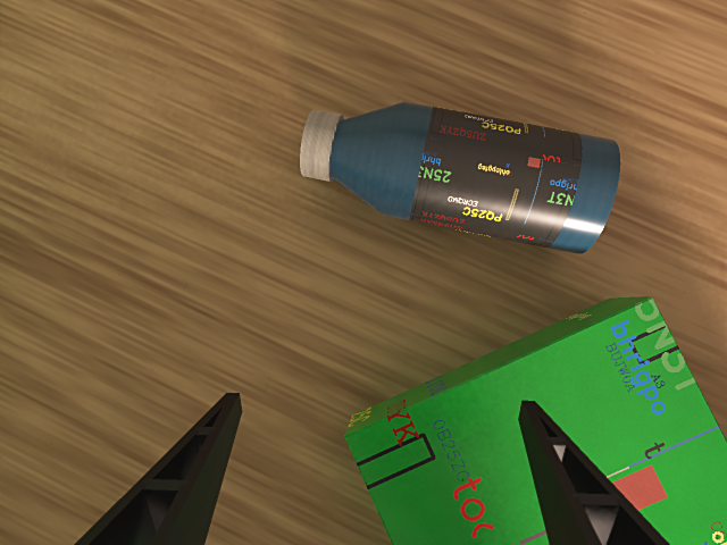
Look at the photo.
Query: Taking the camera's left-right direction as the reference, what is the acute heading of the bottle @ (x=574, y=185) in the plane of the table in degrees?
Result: ~12 deg
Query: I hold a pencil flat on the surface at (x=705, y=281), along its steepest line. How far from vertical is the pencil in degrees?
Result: ~90 deg
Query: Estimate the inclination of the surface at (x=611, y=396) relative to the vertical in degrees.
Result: ~90 deg
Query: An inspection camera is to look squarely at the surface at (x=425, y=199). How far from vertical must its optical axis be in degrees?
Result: ~49 deg
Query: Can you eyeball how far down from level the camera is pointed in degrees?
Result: ~85 deg
